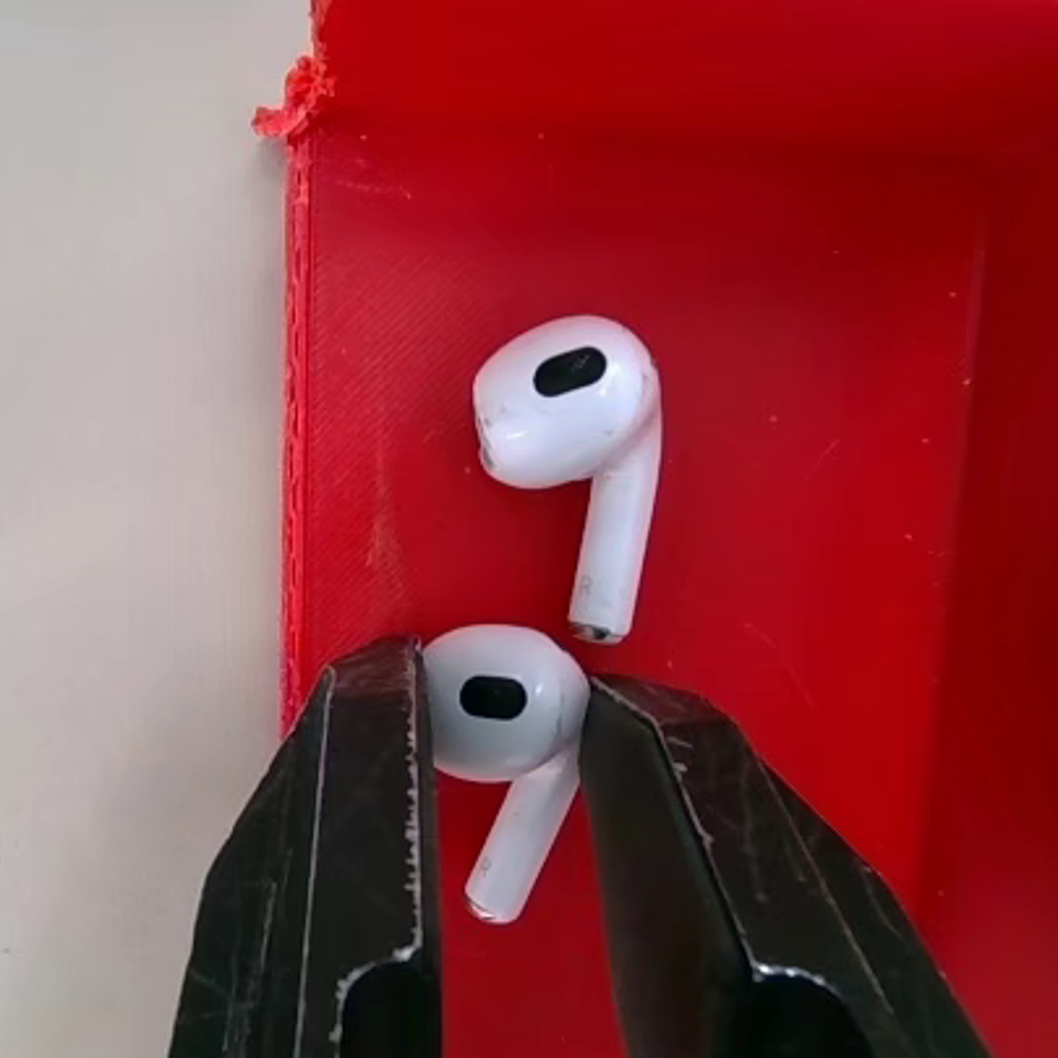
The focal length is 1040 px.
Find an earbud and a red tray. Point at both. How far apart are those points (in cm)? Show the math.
Earbud: at (568, 393), depth ≈ 9.2 cm
Red tray: at (910, 241), depth ≈ 10.3 cm
Difference across the image ≈ 4.0 cm
Depth difference = 10.3 - 9.2 = 1.1 cm
Distance = √(difference across the image² + depth difference²) = √(4.0² + 1.1²) = 4.1 cm
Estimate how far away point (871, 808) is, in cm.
11.4
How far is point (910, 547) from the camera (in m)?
0.109
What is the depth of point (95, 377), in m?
0.099
